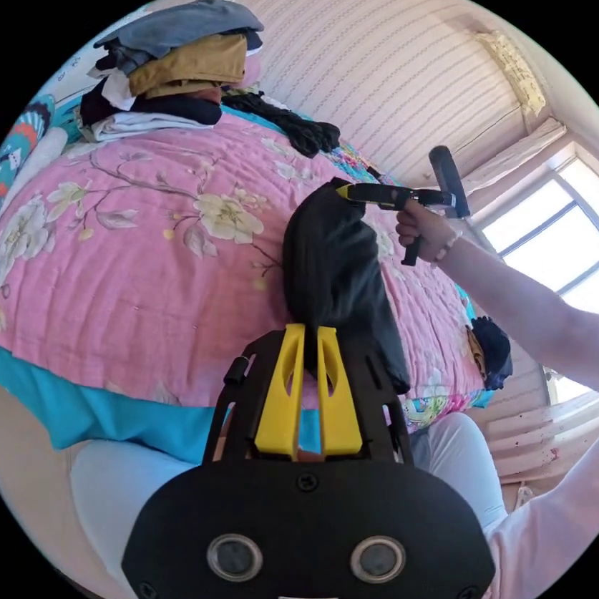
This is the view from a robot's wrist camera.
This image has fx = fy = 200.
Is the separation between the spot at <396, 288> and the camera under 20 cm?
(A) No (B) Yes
(A) No
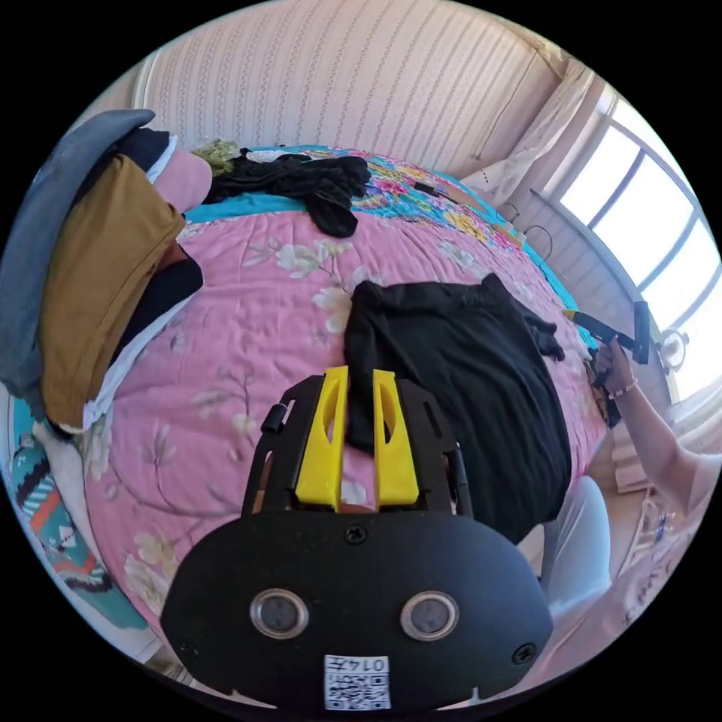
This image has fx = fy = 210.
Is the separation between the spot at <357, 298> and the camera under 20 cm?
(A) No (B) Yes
(A) No
